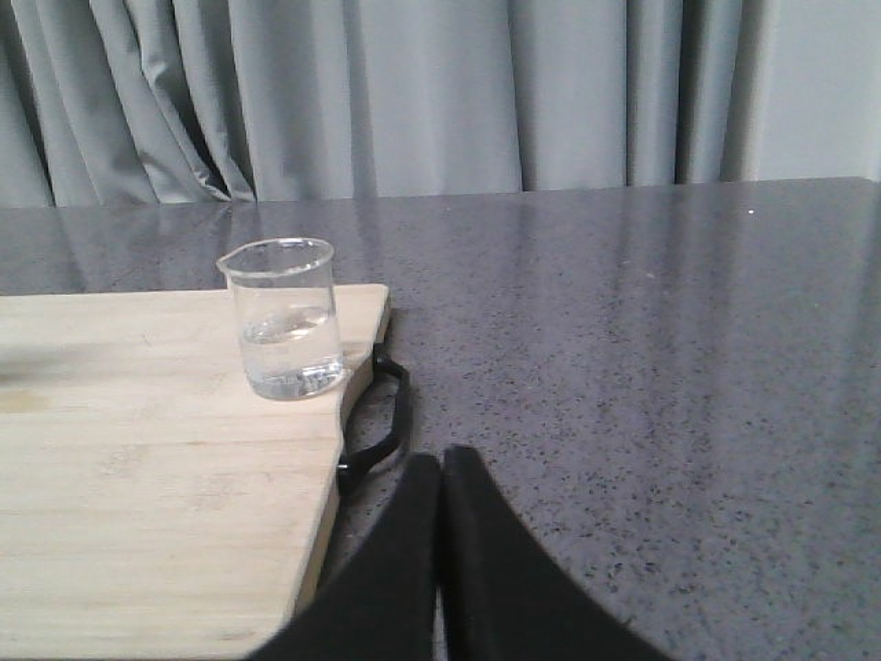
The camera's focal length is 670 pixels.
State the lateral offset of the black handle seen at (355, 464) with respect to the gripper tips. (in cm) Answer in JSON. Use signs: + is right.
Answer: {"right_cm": -3}
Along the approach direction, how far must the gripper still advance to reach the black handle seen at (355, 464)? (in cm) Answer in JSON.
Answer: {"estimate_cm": 12}
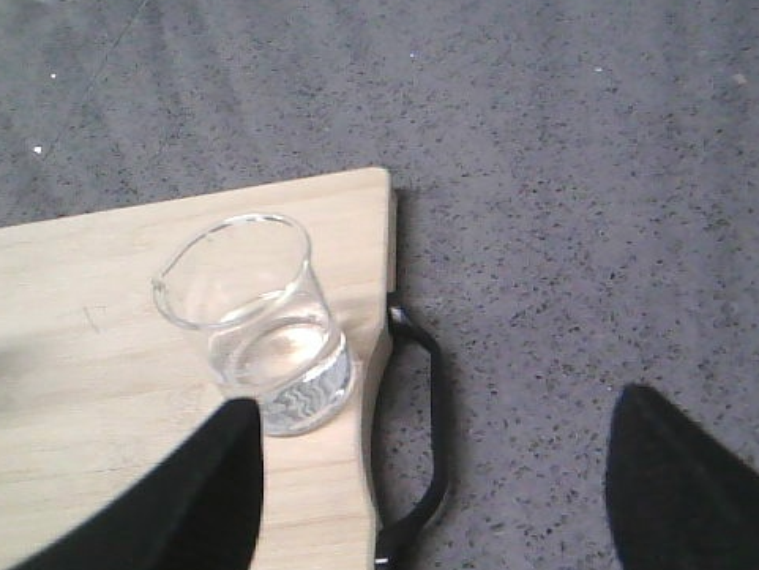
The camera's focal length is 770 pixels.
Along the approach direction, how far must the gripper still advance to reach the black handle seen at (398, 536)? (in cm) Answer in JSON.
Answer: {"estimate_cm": 8}
